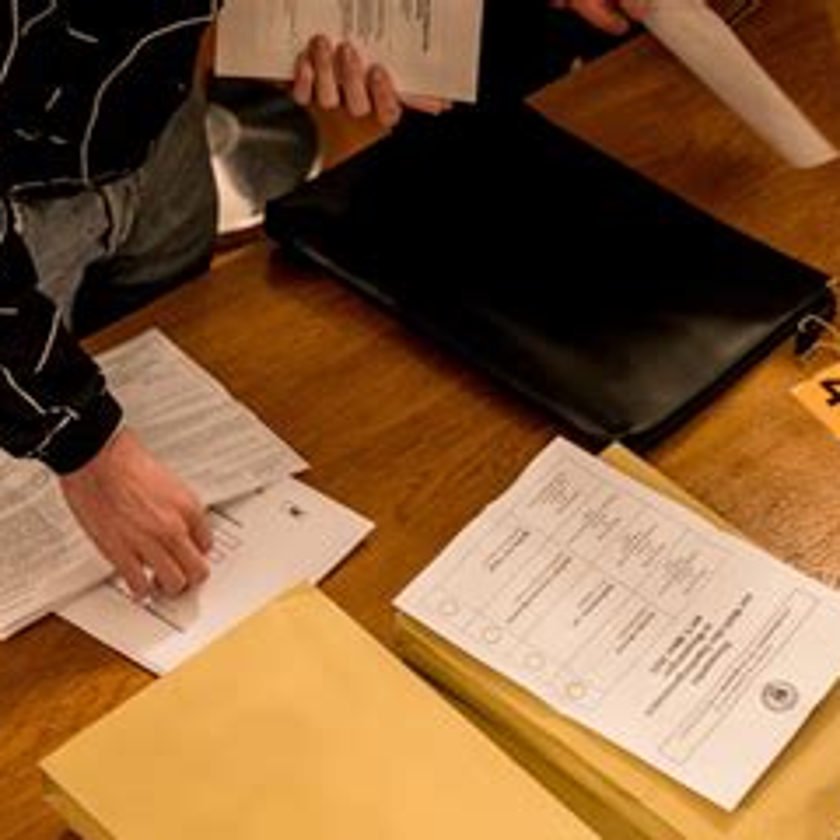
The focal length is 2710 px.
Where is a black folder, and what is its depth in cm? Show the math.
Pixel: (554, 267)
Opposite edges: (309, 183), (771, 344)
Apparent span = sqrt((771 - 309)**2 + (344 - 183)**2) = 489 px
Real span ~ 39.1 cm
Distance = focal length * real span / apparent span = 2710 * 39.1 / 489 = 216.7 cm
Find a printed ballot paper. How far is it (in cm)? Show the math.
Pixel: (642, 621)
Opposite edges: (456, 540), (820, 698)
Apparent span = sqrt((820 - 456)**2 + (698 - 540)**2) = 397 px
Real span ~ 28.3 cm
Distance = focal length * real span / apparent span = 2710 * 28.3 / 397 = 193.2 cm
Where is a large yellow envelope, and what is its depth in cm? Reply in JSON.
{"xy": [775, 813], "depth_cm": 183.6}
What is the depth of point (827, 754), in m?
1.865
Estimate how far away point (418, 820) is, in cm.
181.7
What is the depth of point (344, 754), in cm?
184.2
